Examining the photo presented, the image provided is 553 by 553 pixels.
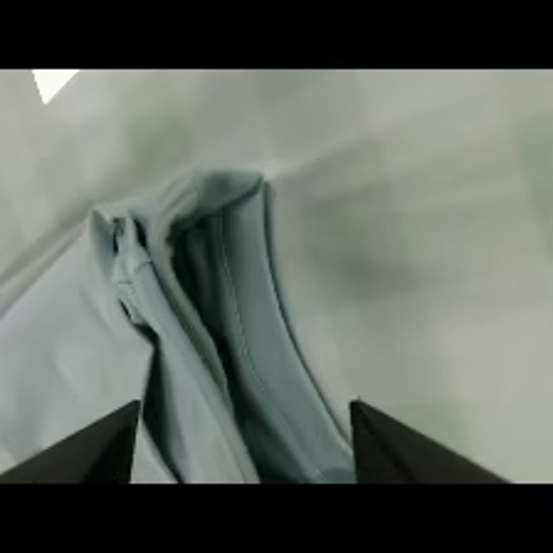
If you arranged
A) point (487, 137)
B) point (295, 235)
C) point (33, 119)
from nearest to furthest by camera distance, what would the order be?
point (487, 137) < point (295, 235) < point (33, 119)

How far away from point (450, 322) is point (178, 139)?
0.449 feet

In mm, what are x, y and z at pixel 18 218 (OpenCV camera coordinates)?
(-135, -54, 345)

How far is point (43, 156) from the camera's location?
1.025 ft

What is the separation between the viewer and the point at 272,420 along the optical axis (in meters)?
0.242

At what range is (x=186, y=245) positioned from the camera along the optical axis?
0.245 metres

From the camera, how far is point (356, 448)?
189mm

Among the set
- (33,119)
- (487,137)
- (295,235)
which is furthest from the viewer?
(33,119)

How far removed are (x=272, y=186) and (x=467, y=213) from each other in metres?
0.076

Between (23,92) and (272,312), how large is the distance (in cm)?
19.7

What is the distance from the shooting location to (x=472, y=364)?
0.598 ft

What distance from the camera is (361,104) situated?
7.45 inches

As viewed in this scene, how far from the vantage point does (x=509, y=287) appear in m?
0.170

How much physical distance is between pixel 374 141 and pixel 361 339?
0.226 ft

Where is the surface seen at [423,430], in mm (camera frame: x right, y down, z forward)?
(66, 44, 205)

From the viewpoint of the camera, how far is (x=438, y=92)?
17.3cm

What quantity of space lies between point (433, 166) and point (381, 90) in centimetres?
3.1

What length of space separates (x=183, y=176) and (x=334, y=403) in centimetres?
11.6

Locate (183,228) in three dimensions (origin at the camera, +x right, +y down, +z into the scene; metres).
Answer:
(-0.024, -0.034, 0.243)

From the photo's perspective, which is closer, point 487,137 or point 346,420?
point 487,137

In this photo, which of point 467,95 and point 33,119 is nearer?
point 467,95

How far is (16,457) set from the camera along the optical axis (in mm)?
365

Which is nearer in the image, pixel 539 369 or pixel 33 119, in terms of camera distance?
pixel 539 369
